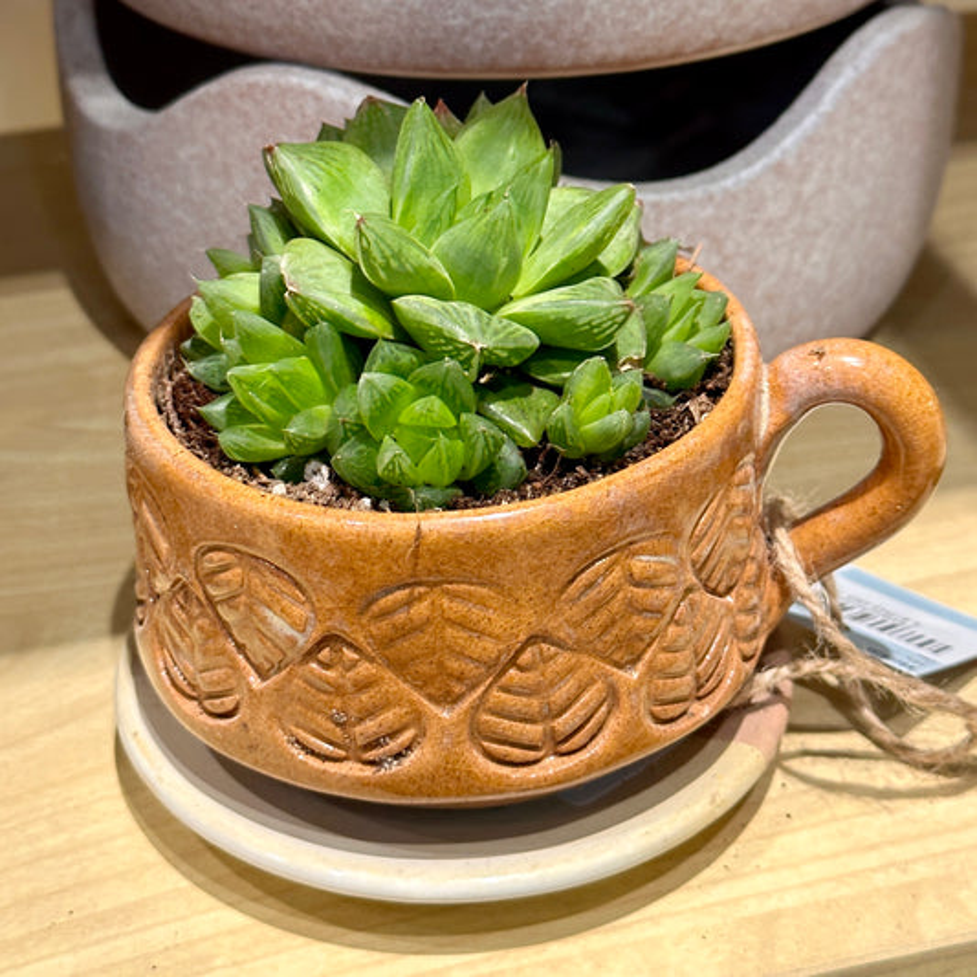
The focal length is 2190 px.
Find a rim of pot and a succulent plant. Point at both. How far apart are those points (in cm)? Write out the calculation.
Rim of pot: at (642, 468), depth ≈ 37.3 cm
Succulent plant: at (440, 308), depth ≈ 36.8 cm
Offset in the image plane ≈ 4.3 cm
Depth offset = 37.3 - 36.8 = 0.5 cm
Total distance = √(offset in the image plane² + depth offset²) = √(4.3² + 0.5²) = 4.3 cm
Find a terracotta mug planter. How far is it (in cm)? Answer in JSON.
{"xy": [495, 594], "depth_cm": 36.9}
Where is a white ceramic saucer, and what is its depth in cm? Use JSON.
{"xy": [446, 836], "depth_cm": 40.1}
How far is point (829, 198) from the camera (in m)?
0.523
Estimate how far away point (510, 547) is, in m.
0.364
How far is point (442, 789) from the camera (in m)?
0.384
